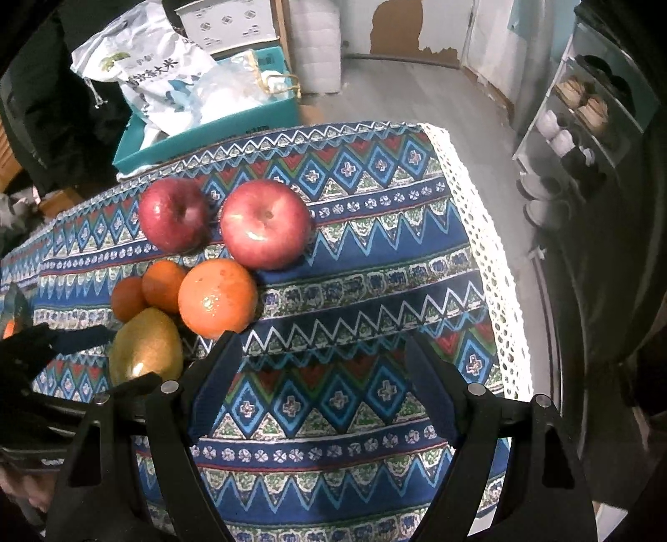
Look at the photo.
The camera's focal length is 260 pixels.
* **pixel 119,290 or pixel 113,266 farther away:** pixel 113,266
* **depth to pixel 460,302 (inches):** 7.0
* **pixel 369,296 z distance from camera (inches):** 7.9
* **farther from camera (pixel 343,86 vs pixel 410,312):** pixel 343,86
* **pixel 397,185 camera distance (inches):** 9.1
